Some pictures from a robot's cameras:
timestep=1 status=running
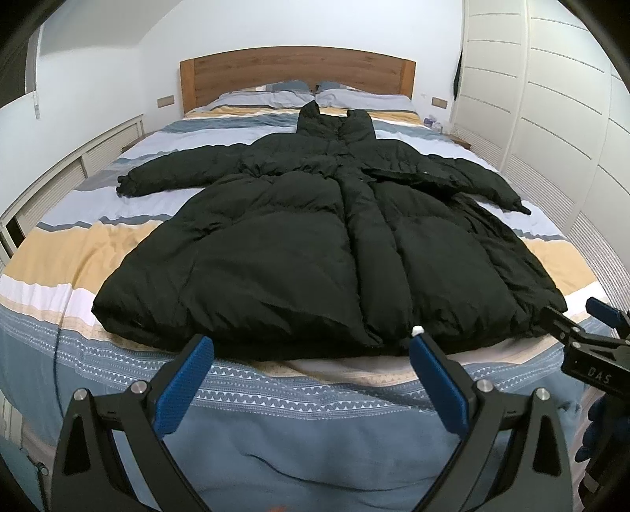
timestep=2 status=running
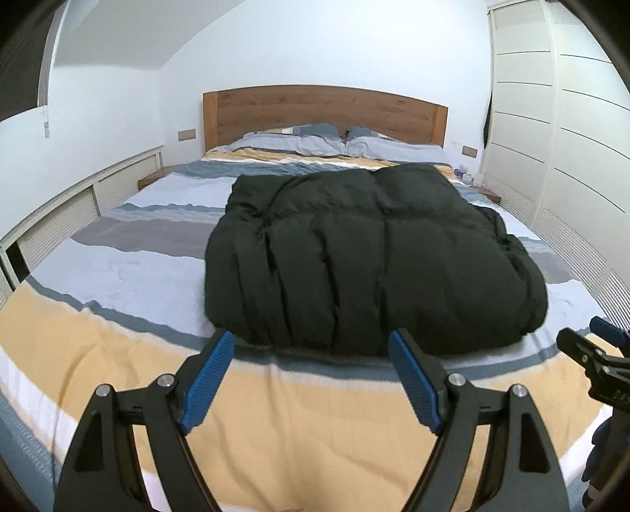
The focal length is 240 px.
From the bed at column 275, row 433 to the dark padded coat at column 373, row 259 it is 20 centimetres.
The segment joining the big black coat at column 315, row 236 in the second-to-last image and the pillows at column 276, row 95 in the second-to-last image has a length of 156 centimetres.
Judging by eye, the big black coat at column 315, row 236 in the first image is 24 centimetres from the camera.
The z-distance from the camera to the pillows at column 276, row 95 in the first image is 131 centimetres.
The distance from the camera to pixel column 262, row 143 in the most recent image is 136 centimetres.
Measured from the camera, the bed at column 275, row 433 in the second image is 19 centimetres away.
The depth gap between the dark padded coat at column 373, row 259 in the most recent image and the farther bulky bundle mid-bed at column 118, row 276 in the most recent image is 13 centimetres.
